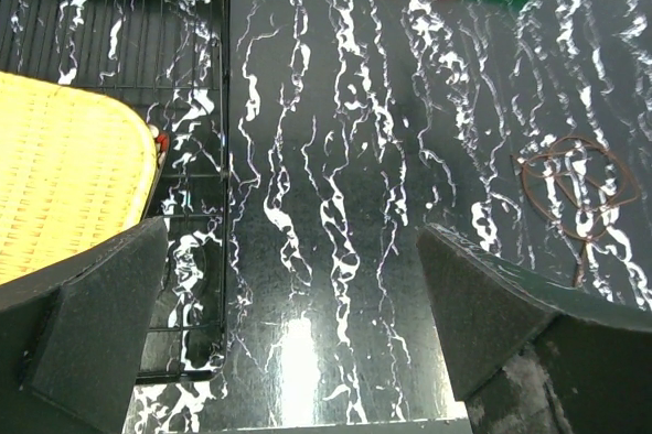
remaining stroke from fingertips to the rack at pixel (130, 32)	314mm
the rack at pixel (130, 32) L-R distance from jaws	left 174mm
